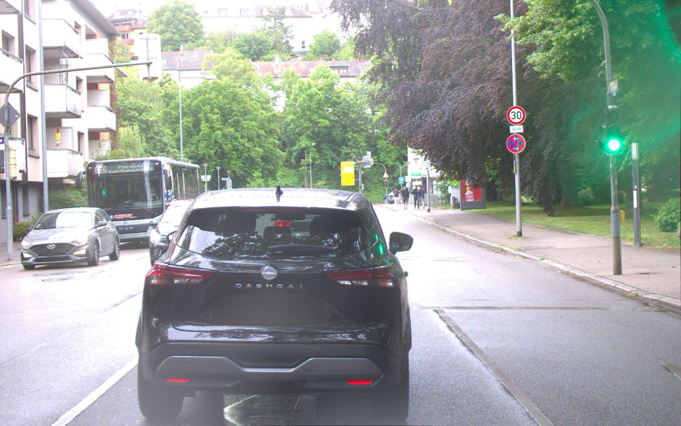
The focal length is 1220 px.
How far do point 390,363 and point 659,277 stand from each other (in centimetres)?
1491

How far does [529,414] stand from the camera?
8714 mm

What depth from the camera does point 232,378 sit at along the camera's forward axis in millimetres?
7424

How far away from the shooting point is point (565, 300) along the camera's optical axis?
60.6 feet

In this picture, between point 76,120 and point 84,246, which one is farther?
point 76,120

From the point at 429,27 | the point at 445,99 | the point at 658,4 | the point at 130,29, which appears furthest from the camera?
the point at 130,29

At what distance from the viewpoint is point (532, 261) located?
1076 inches

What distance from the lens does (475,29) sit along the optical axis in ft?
186

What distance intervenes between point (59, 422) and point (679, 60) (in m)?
28.0

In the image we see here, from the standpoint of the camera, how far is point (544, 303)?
706 inches

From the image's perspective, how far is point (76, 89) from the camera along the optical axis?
51.9 metres

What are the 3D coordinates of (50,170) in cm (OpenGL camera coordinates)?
(-1192, 156, -5036)

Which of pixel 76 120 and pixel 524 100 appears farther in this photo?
pixel 76 120

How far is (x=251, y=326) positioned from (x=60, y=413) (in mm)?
2082

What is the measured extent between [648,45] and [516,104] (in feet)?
40.7

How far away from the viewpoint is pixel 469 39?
48.7 meters

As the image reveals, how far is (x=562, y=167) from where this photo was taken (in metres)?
54.5

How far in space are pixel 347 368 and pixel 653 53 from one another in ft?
94.8

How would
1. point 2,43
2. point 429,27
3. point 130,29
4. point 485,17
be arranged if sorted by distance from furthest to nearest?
1. point 130,29
2. point 429,27
3. point 485,17
4. point 2,43

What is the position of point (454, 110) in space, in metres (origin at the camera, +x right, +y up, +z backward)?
(5.11, 4.30, -53.58)

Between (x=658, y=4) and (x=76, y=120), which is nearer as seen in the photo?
(x=658, y=4)

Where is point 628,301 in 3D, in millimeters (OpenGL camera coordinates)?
(4332, -1378, -18115)

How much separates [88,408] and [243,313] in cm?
202
